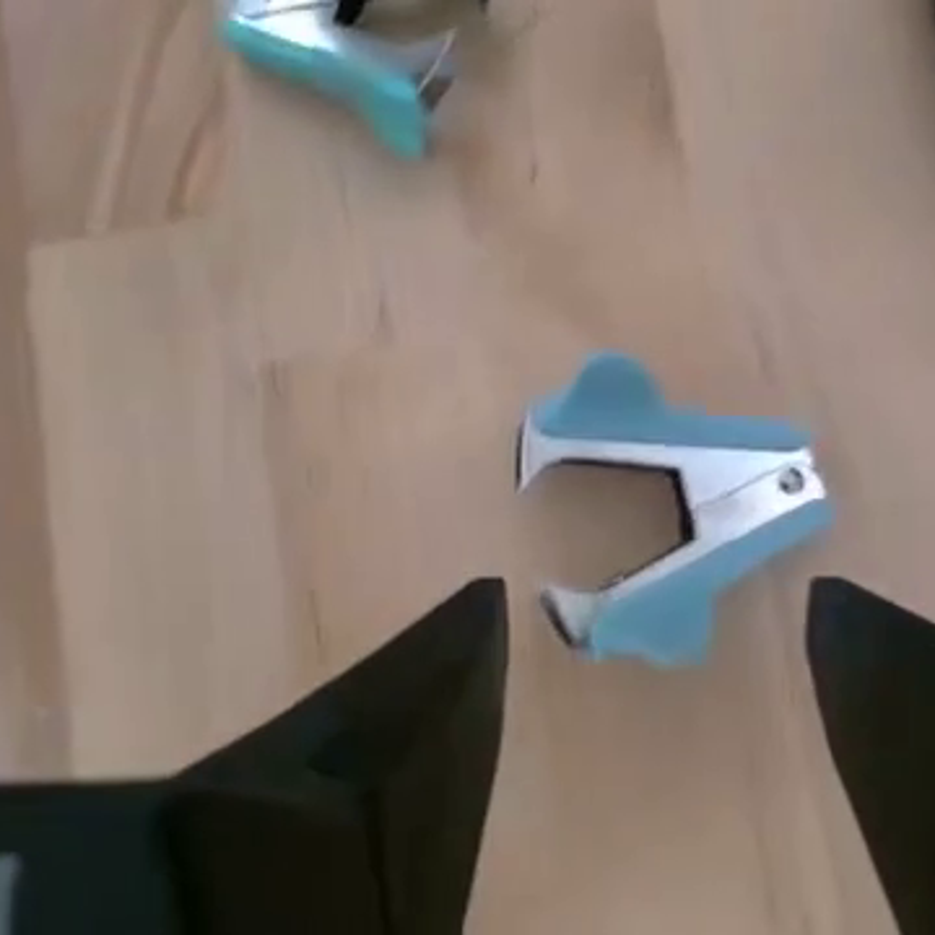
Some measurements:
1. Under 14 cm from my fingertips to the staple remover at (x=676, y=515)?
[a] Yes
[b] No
a
